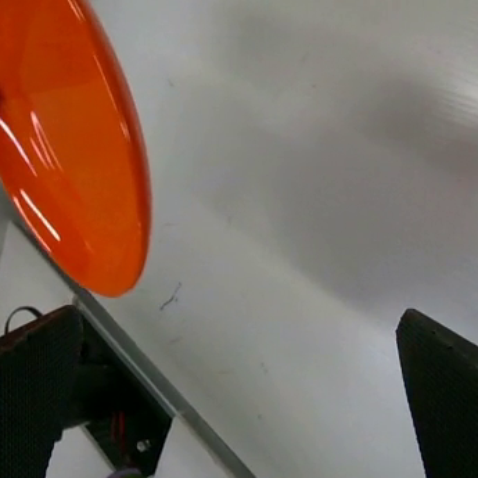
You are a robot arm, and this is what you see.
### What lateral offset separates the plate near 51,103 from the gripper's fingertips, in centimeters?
Left 8.4cm.

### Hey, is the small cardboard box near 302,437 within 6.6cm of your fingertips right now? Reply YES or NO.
This image doesn't seem to have a small cardboard box in it.

